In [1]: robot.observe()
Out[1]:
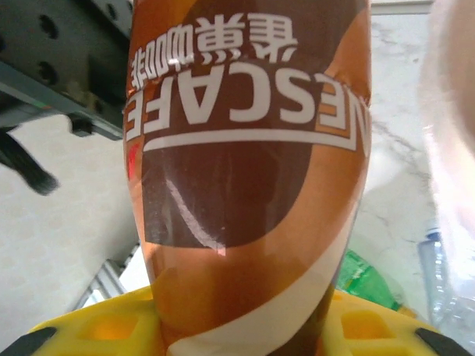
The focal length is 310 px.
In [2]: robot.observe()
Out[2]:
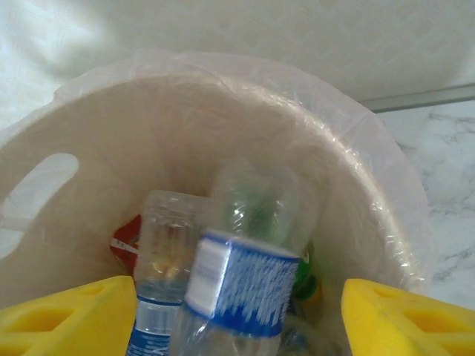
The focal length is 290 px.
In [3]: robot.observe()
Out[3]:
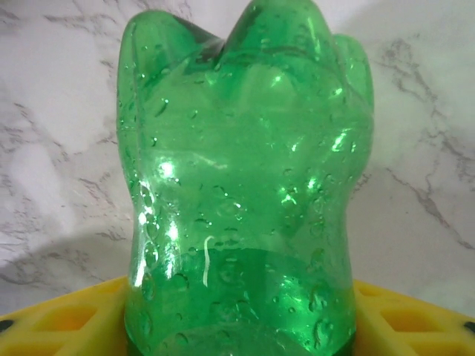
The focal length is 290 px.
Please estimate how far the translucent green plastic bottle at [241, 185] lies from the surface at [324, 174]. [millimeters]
20 millimetres
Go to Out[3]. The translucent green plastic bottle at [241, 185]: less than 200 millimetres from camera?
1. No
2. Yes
2.
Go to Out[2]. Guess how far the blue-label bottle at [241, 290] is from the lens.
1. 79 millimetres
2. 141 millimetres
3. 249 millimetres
2.
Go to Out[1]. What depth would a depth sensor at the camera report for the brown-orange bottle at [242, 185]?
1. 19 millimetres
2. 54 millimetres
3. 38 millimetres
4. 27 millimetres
2.
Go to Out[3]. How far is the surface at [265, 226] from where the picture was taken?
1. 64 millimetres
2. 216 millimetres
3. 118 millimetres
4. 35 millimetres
1.
